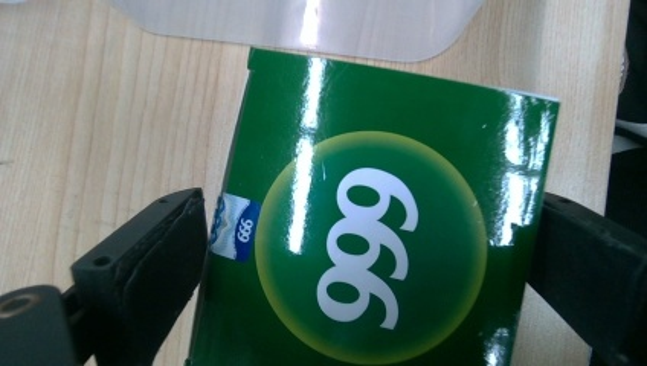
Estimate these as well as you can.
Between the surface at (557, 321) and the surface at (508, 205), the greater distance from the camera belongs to the surface at (557, 321).
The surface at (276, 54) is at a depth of 8.2 cm.
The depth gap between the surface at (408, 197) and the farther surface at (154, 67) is 9.2 cm.
